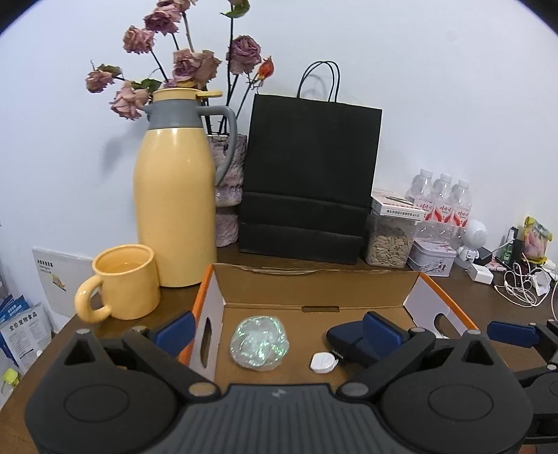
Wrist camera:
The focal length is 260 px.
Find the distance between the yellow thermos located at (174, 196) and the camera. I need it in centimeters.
around 34.5 cm
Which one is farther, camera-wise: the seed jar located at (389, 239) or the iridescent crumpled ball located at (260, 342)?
the seed jar
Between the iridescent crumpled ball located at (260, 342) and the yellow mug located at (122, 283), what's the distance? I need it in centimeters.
around 19.3 cm
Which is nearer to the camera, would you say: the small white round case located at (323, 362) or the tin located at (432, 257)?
the small white round case
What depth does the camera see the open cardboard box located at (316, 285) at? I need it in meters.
around 0.366 m
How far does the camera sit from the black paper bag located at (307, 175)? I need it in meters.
around 0.482 m
